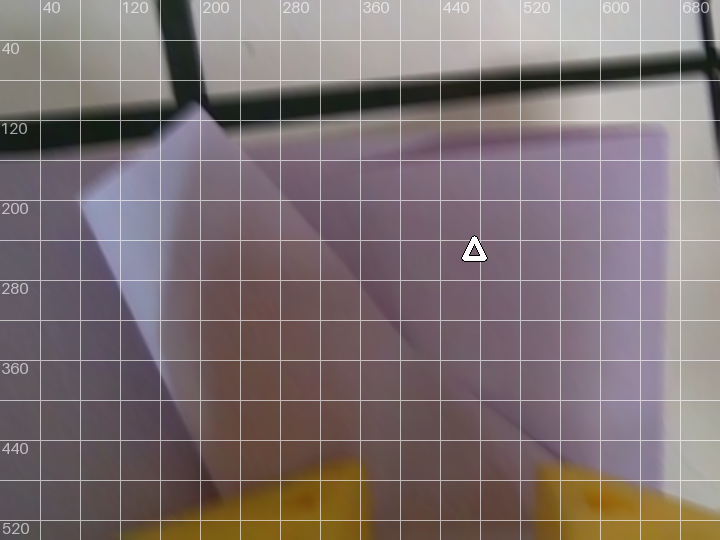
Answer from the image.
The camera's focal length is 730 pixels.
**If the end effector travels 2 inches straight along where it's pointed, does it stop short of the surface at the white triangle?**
no

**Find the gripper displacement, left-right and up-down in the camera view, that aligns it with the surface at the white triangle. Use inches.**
right: 0.1 inches, then up: 1.0 inches

